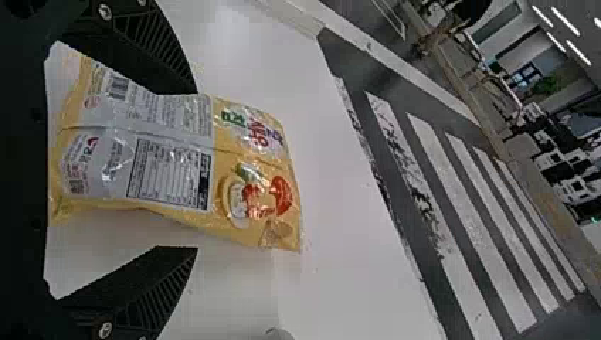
Tell me if the surface at column 476, row 167 is farther away than the surface at column 199, row 323. True or false? -> True.
Is the distance from the camera to the surface at column 512, row 33 smaller than the distance from the camera to the surface at column 492, row 159? True or false? -> False.
what is distance of the surface at column 584, row 257 to the camera -> Approximately 5.18 meters.
please estimate depth for the surface at column 421, row 180 -> Approximately 2.71 meters.
what depth is the surface at column 71, row 180 at -> Approximately 0.23 meters.
Using depth, how far is the surface at column 512, row 33 from the surface at column 199, row 323? -> Approximately 15.41 meters.
